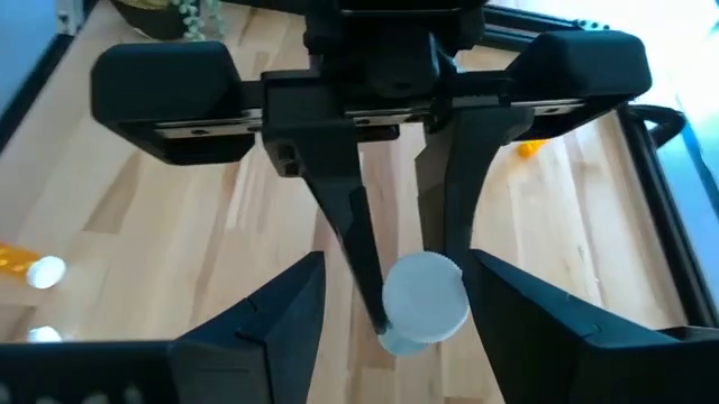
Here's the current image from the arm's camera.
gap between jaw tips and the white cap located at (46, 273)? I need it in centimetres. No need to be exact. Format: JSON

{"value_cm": 34}

